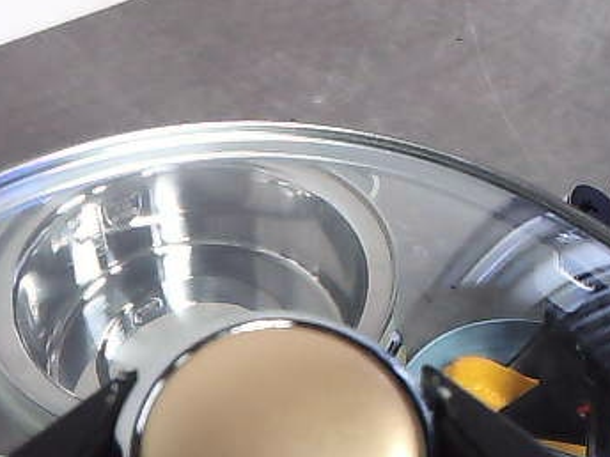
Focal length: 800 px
Q: As seen in the photo, which lies farther from the camera: the spot at (x=231, y=59) or the spot at (x=162, y=411)?
A: spot at (x=231, y=59)
Q: Roughly how far is the spot at (x=330, y=436) from the spot at (x=231, y=59) in the actual scene in centimetres? No need to be exact.
A: 76
Q: Compared with the spot at (x=399, y=429), is the spot at (x=328, y=108) closer to the camera? True or false?
A: False
Q: From the camera, how far is the spot at (x=240, y=85) in centimetres? No need to be exact.
A: 80
Q: Depth to the spot at (x=330, y=436), please. [centimetres] No need to be exact.
A: 10
Q: How far from the camera would you say the spot at (x=101, y=438) is in centimetres? No need to be exact.
A: 11
